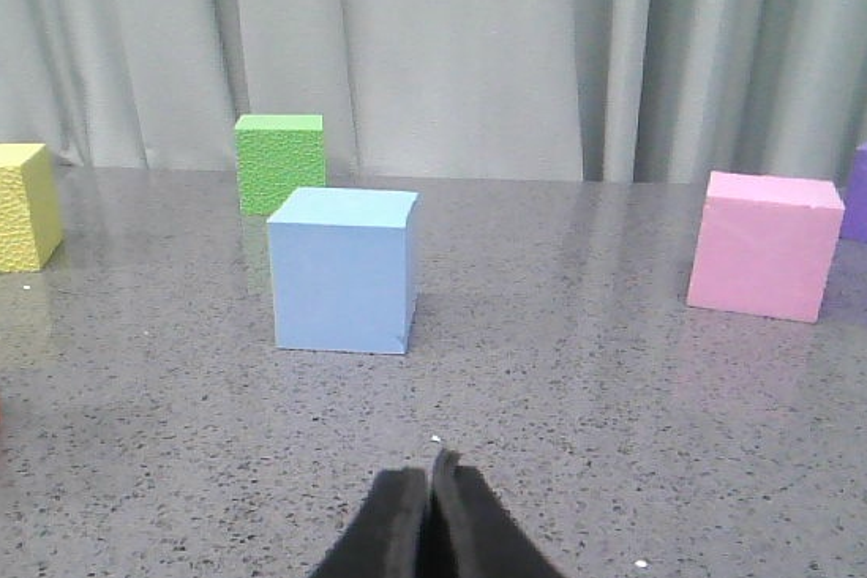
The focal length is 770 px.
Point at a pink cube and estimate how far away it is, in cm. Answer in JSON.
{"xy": [769, 228], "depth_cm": 38.2}
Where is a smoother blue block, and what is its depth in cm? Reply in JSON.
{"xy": [341, 243], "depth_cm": 33.2}
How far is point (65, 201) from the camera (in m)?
0.588
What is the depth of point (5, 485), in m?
0.259
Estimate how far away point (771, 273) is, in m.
0.390
